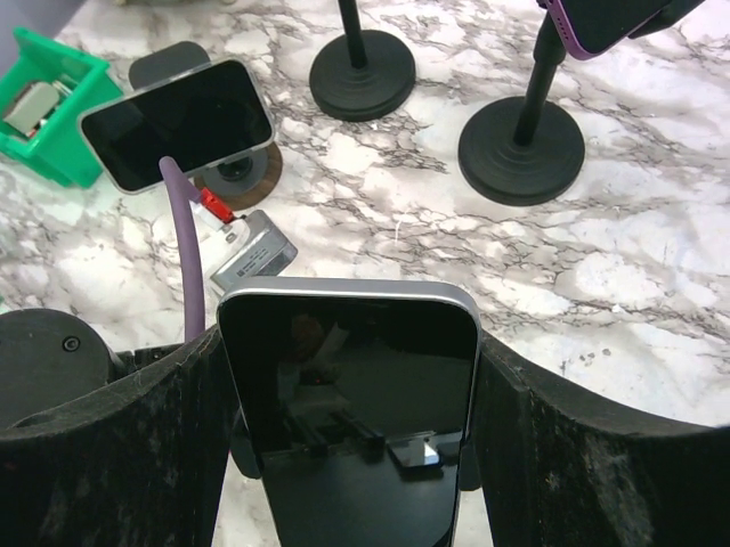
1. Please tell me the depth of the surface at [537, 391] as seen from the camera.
0.087 m
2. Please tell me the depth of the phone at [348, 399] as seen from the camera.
0.128 m
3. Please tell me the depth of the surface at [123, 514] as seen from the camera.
0.076 m
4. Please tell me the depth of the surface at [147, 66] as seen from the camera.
0.349 m
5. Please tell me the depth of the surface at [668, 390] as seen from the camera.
0.333 m
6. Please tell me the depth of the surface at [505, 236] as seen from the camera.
0.393 m
